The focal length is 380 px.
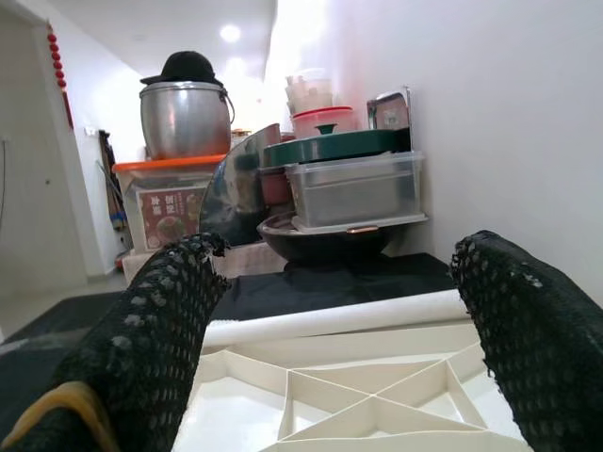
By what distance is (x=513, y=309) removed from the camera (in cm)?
7.4

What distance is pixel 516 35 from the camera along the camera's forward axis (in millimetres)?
492

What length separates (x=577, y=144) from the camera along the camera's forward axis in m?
0.419

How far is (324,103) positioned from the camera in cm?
141.9

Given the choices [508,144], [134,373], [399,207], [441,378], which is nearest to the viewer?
[134,373]

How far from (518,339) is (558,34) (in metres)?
0.497

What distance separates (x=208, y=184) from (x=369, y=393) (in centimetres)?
87.2

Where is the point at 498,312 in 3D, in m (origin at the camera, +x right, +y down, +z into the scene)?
(0.042, 0.019, 0.079)

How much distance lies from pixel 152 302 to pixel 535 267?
0.073 m

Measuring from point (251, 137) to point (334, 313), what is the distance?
822 millimetres

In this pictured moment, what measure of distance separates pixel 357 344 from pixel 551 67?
1.303 ft

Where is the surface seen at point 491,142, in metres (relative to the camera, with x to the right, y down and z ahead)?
(0.286, -0.119, 0.564)

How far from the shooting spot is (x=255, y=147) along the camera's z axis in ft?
3.892

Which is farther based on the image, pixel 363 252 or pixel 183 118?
pixel 183 118

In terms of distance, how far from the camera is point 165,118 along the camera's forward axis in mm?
1121

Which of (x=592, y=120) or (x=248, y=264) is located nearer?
(x=592, y=120)

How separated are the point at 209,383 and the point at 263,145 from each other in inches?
34.43

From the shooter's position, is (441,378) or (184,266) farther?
(441,378)

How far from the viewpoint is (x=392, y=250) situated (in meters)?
0.881

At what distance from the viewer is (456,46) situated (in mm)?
626

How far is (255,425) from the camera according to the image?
1.134 feet

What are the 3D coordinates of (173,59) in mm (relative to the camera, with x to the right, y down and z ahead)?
(-384, -494, 1146)

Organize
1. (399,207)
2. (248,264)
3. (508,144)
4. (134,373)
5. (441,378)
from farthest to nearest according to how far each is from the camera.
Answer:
(248,264)
(399,207)
(508,144)
(441,378)
(134,373)
